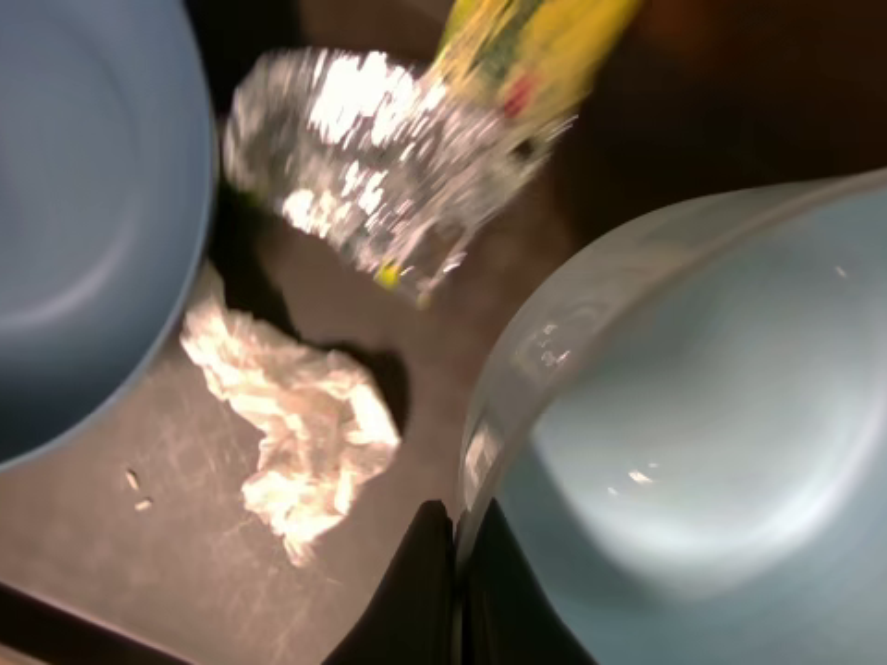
To grasp the foil at pixel [385, 165], the gripper must open about 66 millimeters.
Taking its longest dimension, the foil at pixel [385, 165] measures about 94 millimeters.
Looking through the camera, the foil at pixel [385, 165] is about 203 millimeters away.
